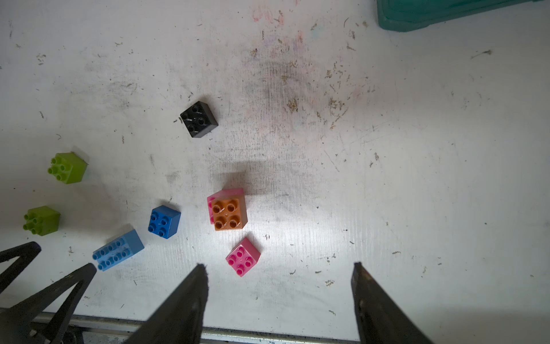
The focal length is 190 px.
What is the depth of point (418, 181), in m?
0.231
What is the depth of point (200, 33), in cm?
25.2
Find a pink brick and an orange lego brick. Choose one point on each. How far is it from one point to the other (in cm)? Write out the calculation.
Pink brick: at (243, 258), depth ≈ 25.2 cm
Orange lego brick: at (228, 205), depth ≈ 20.3 cm
Difference across the image ≈ 7.4 cm
Depth difference = 25.2 − 20.3 = 4.9 cm
Total distance = √(difference across the image² + depth difference²) = √(7.4² + 4.9²) = 8.9 cm
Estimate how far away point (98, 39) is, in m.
0.273
